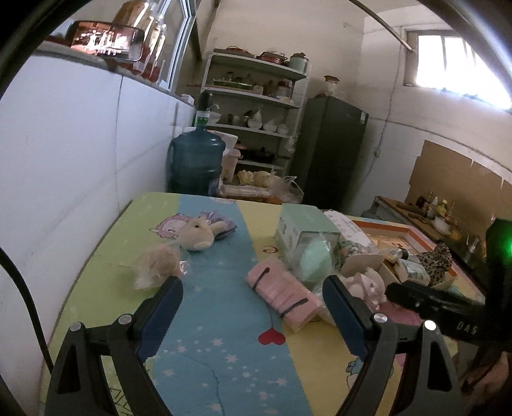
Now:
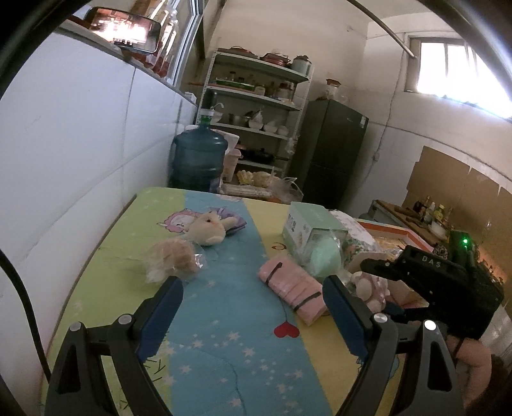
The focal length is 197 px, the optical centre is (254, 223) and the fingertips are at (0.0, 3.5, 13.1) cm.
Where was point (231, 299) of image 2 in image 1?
[217, 304]
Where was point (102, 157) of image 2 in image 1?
[95, 166]
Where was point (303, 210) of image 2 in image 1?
[294, 212]
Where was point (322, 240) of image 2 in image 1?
[312, 243]
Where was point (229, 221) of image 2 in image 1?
[219, 225]
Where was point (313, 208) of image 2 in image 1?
[305, 210]
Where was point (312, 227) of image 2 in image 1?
[301, 230]
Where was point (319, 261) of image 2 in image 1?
[308, 265]
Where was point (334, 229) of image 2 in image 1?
[325, 231]
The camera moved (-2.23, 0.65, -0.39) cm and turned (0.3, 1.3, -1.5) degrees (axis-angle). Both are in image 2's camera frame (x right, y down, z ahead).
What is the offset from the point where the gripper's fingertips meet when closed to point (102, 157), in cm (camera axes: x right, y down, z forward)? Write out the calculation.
Match in image 1: (95, 166)
Lens distortion: too large to triangulate
Depth by eye ≈ 21.0 cm
Right of the camera ≈ -22.0 cm
Down from the camera ≈ -9.6 cm
Offset = (right, down, depth) - fingertips = (-22.0, -9.6, 21.0) - (0.0, 3.5, 13.1) = (-22.0, -13.1, 7.9) cm
Between the fingers? no
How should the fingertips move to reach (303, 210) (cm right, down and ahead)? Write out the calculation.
Match in image 1: (294, 212)
Lens distortion: too large to triangulate
Depth by eye ≈ 30.0 cm
Right of the camera ≈ 7.7 cm
Down from the camera ≈ -2.1 cm
Offset = (right, down, depth) - fingertips = (7.7, -2.1, 30.0) - (0.0, 3.5, 13.1) = (7.7, -5.6, 16.9) cm
Between the fingers? no
